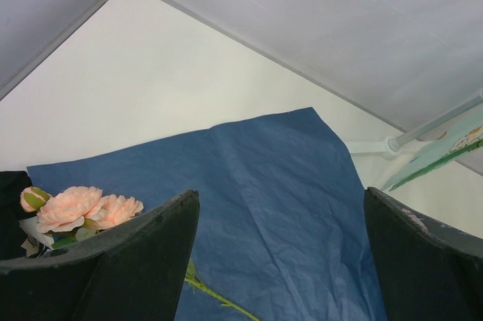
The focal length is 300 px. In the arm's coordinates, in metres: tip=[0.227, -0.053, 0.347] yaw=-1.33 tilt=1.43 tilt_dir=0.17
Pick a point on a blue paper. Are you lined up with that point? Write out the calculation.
Blue paper: at (282, 254)
Going straight down, the gripper lands at: (177, 281)
Gap right in the picture ≈ 0.164 m
Gap up in the picture ≈ 0.052 m
Picture right, in the arm's axes = (cos(yaw), sin(yaw)) = (cos(-1.33), sin(-1.33)) = (0.238, -0.971)
Picture up, in the arm's axes = (-sin(yaw), cos(yaw)) = (0.971, 0.238)
Move = gap right × picture right + gap up × picture up = 0.164 × (0.238, -0.971) + 0.052 × (0.971, 0.238) = (0.090, -0.147) m
Goal = tip + move = (0.227, -0.053) + (0.090, -0.147) = (0.317, -0.200) m
Length of the move = √(0.090² + (-0.147)²) = 0.172 m
Lined up (within 0.02 m)? 0.172 ≥ 0.02, so no
